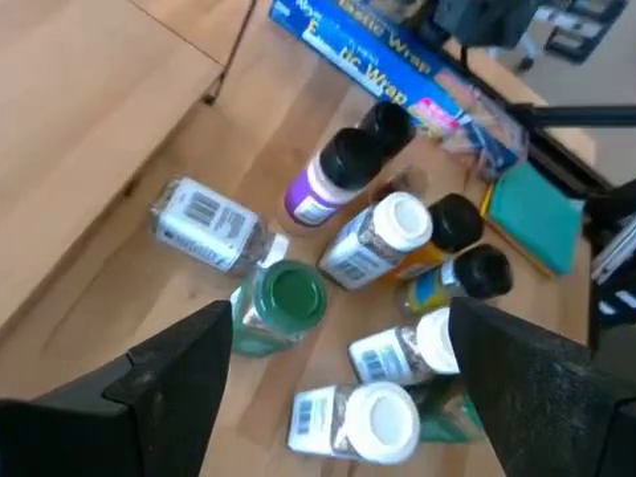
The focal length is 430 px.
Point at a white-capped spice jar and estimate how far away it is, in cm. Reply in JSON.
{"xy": [402, 355], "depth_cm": 31.0}
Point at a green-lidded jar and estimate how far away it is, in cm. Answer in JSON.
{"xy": [277, 298], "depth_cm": 25.5}
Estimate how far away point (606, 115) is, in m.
0.516
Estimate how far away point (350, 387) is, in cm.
27.7
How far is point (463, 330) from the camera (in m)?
0.098
